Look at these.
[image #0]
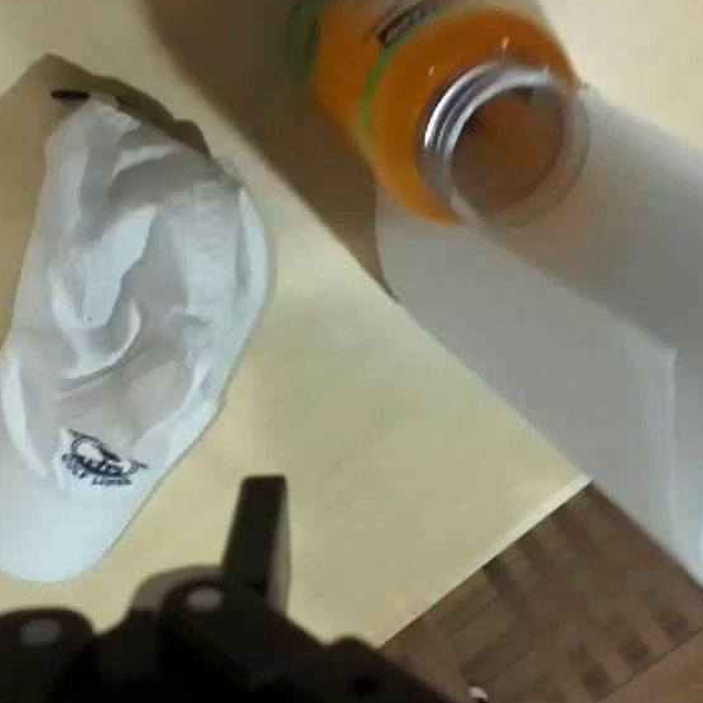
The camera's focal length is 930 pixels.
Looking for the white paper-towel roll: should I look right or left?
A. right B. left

A. right

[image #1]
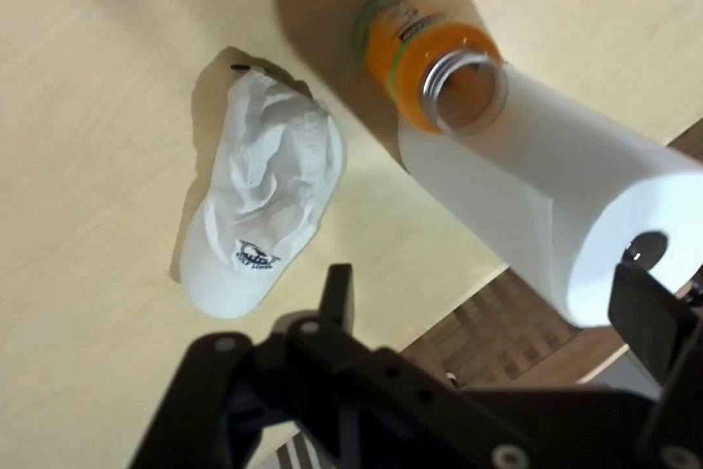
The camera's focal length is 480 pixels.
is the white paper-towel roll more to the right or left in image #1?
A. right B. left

A. right

